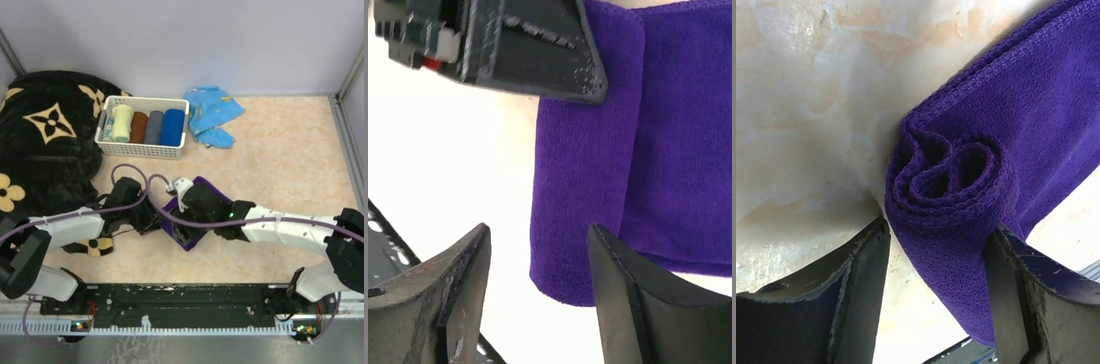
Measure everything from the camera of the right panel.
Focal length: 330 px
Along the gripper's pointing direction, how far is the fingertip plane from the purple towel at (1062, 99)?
0.064 metres in the pointing direction.
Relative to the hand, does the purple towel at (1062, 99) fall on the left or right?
Easy: right.
